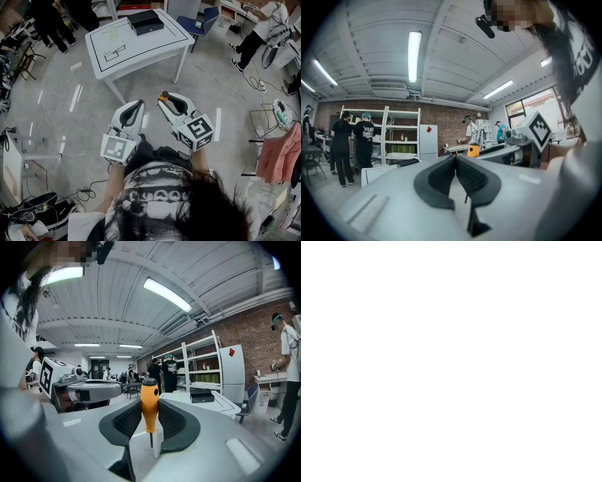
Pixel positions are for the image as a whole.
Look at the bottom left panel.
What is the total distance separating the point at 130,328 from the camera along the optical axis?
93.34 inches

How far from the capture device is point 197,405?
1.846 feet

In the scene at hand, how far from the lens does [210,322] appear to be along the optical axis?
1.68 m

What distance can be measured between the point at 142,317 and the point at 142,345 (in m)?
2.35

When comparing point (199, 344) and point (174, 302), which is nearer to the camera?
point (174, 302)

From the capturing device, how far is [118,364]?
18.604ft

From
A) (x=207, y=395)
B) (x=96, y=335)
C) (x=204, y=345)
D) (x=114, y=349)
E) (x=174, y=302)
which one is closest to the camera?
(x=207, y=395)

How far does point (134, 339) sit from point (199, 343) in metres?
3.10

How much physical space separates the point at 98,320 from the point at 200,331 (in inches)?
142.23

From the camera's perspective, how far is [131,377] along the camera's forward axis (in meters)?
3.27

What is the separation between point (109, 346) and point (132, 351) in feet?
6.33

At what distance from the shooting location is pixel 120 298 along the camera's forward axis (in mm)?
1333

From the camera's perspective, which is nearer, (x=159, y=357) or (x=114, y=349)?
(x=159, y=357)

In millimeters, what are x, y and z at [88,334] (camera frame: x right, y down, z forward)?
(-2770, -1260, 2465)

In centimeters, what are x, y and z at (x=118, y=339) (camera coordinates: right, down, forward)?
(-168.5, -122.0, 350.2)

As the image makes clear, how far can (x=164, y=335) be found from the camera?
113.55 inches

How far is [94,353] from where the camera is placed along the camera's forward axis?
188.07 inches

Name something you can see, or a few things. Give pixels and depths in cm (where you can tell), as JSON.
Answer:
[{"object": "black box", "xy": [202, 394], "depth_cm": 67.1}, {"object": "screwdriver", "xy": [149, 403]}]
